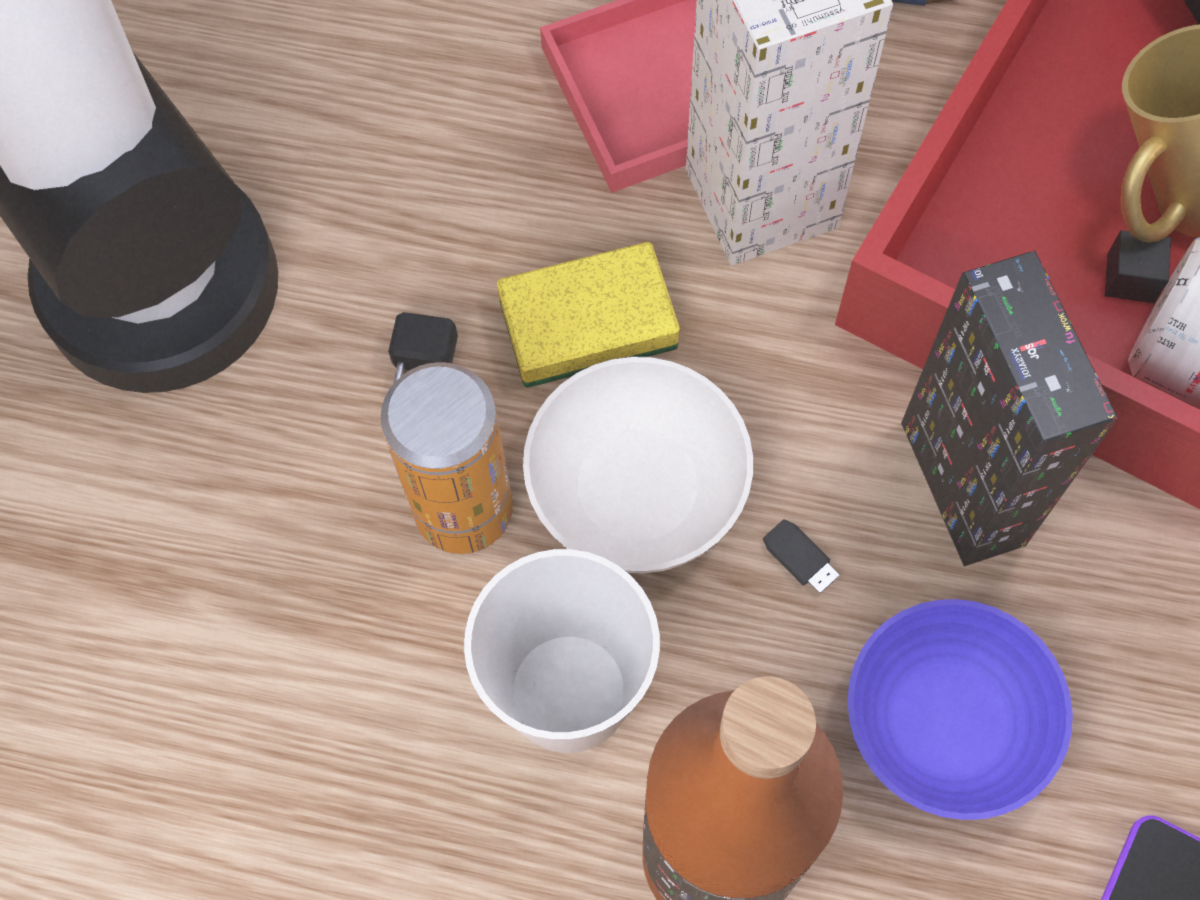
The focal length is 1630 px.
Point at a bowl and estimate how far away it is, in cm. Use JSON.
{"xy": [638, 463], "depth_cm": 87.8}
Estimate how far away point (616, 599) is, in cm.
78.0
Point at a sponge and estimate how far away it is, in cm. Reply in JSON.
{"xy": [588, 313], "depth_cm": 88.7}
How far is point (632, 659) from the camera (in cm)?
80.1
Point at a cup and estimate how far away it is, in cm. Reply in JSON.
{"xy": [562, 647], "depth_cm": 84.0}
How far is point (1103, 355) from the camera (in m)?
0.898
